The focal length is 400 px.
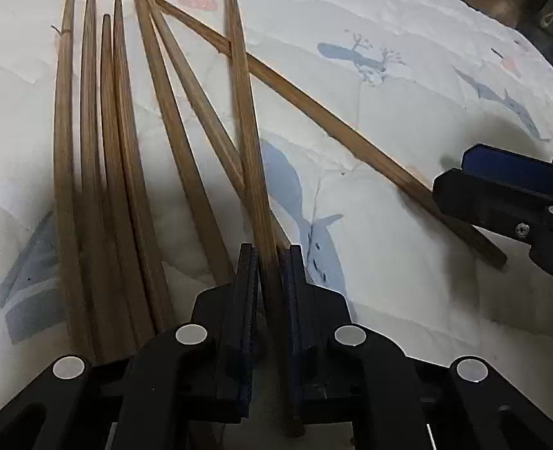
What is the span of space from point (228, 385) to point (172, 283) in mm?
58

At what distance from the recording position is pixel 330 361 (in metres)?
0.081

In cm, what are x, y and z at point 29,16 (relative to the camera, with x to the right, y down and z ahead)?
(-14.6, -11.4, 17.4)

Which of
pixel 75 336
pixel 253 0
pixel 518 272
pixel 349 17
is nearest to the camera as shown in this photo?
pixel 75 336

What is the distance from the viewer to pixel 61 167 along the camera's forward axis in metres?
0.133

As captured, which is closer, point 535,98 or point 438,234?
point 438,234

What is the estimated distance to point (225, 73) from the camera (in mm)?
186

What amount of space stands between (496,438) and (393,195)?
12.9 cm

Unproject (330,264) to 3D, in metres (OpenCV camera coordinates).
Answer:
(0.020, 0.015, 0.145)

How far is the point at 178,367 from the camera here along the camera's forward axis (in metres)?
0.075

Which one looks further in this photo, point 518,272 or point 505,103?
point 505,103

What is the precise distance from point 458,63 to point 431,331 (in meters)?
0.217

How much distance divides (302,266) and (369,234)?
5.3cm

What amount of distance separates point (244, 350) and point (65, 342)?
61 mm

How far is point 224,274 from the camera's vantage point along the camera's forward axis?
13.0 centimetres

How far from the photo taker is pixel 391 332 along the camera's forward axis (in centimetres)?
13.6

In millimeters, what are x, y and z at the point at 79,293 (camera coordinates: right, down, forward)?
(-61, 23, 113)

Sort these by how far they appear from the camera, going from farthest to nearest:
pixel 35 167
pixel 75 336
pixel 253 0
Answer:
pixel 253 0 > pixel 35 167 > pixel 75 336

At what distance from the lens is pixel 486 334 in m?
0.144

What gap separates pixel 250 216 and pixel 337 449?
0.087m

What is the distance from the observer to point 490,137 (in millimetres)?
217

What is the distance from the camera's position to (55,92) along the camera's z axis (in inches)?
6.00

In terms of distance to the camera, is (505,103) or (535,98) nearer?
(505,103)
